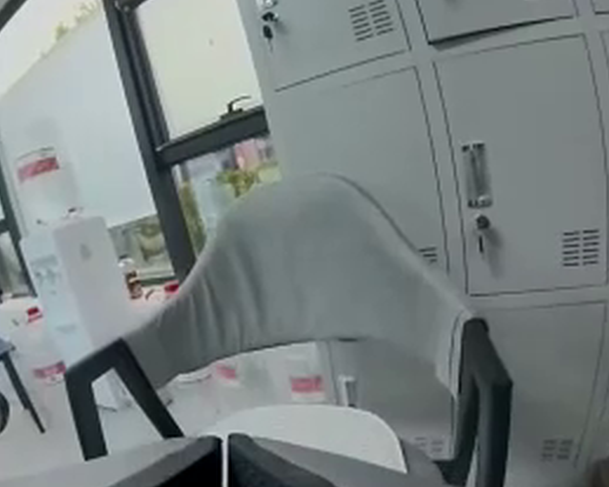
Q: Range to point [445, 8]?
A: That's 560 mm.
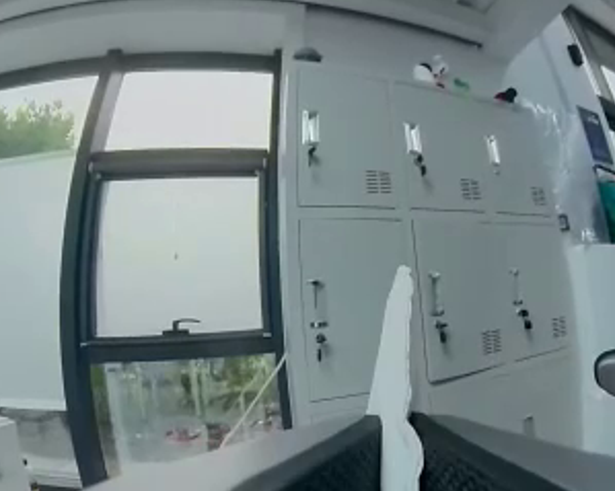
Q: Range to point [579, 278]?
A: That's 789 mm.
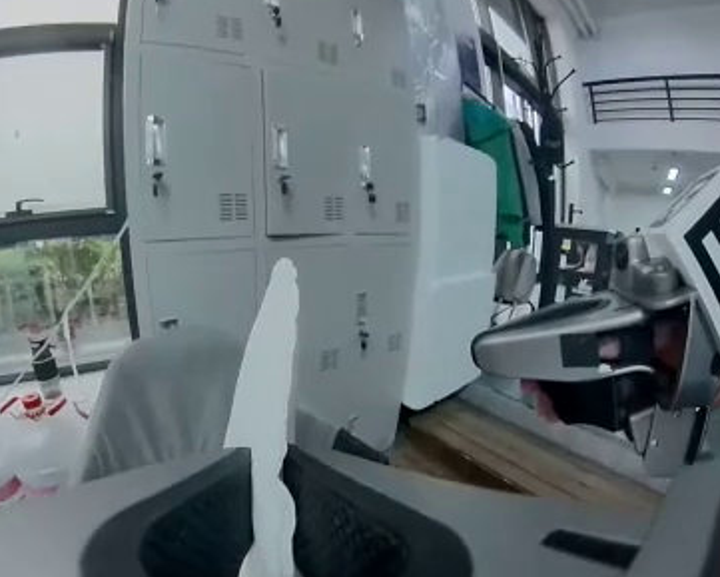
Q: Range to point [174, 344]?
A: That's 493 mm.
